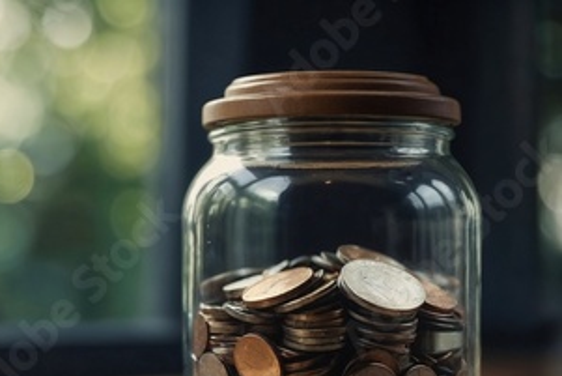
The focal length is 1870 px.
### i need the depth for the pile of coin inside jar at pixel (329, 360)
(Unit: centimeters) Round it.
47

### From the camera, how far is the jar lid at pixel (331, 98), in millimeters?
473

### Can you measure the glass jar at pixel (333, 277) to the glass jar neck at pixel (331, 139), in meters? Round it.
0.04

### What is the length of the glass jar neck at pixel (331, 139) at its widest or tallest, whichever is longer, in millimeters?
63

